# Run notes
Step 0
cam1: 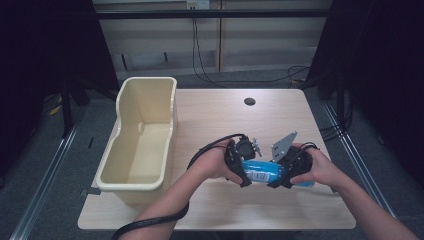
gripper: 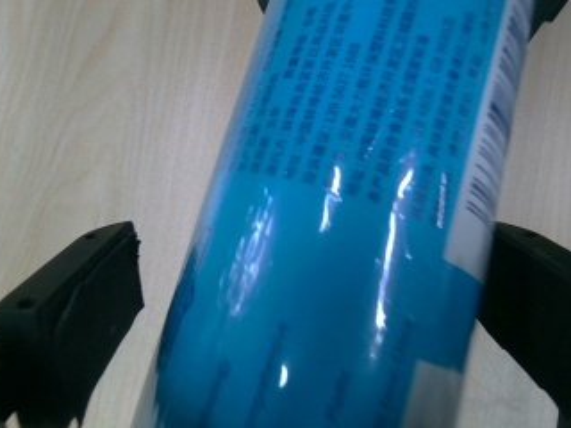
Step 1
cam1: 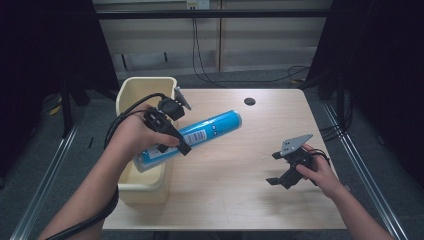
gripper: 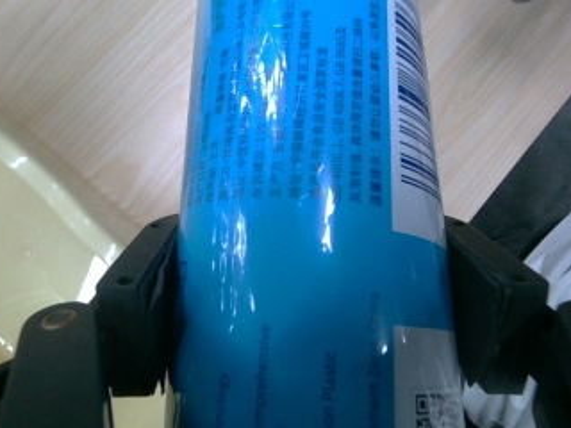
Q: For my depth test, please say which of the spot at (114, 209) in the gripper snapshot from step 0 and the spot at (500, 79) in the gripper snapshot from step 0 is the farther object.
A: spot at (114, 209) in the gripper snapshot from step 0
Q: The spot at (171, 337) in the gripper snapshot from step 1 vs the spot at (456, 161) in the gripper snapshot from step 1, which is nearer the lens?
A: spot at (171, 337) in the gripper snapshot from step 1
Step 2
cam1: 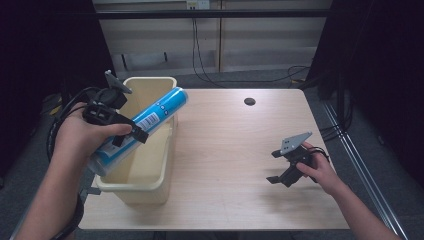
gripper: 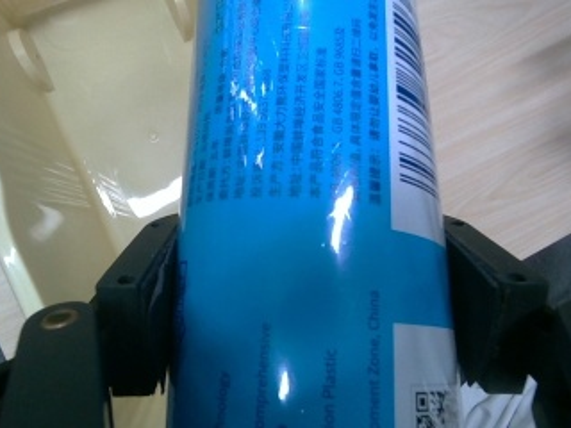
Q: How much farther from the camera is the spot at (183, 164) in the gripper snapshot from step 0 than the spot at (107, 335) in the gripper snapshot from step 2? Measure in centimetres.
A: 11.7
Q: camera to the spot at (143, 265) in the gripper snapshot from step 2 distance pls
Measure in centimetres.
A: 7.2
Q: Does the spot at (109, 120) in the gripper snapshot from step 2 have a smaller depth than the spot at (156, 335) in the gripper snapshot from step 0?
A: No
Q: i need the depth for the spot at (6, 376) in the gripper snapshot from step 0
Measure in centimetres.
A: 5.8
